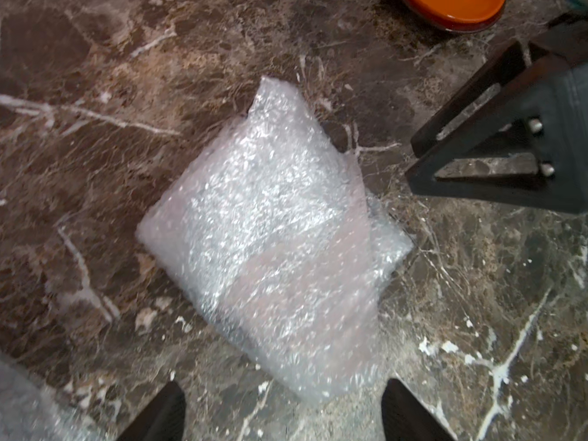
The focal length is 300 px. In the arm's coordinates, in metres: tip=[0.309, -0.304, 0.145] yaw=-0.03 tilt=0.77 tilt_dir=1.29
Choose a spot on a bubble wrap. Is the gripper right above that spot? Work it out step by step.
Bubble wrap: pixel (281, 249)
Where the gripper would land: (243, 355)
Gap right in the picture ≈ 0.021 m
Gap up in the picture ≈ 0.063 m
Picture right, in the arm's axes = (cos(yaw), sin(yaw)) = (cos(-0.03), sin(-0.03)) = (1.000, -0.030)
Picture up, in the arm's axes = (-sin(yaw), cos(yaw)) = (0.030, 1.000)
Move = gap right × picture right + gap up × picture up = 0.021 × (1.000, -0.030) + 0.063 × (0.030, 1.000) = (0.023, 0.062) m
Target = tip + move = (0.309, -0.304) + (0.023, 0.062) = (0.332, -0.242) m
Length of the move = √(0.023² + 0.062²) = 0.066 m
Lined up (within 0.02 m)? 0.066 ≥ 0.02, so no
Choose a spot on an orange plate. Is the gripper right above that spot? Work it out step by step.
Orange plate: pixel (459, 1)
Where the gripper would land: (243, 355)
Gap right in the picture ≈ 0.219 m
Gap up in the picture ≈ 0.326 m
Picture right, in the arm's axes = (cos(yaw), sin(yaw)) = (cos(-0.03), sin(-0.03)) = (1.000, -0.030)
Picture up, in the arm's axes = (-sin(yaw), cos(yaw)) = (0.030, 1.000)
Move = gap right × picture right + gap up × picture up = 0.219 × (1.000, -0.030) + 0.326 × (0.030, 1.000) = (0.229, 0.319) m
Target = tip + move = (0.309, -0.304) + (0.229, 0.319) = (0.538, 0.015) m
Length of the move = √(0.229² + 0.319²) = 0.393 m
Lined up (within 0.02 m)? 0.393 ≥ 0.02, so no
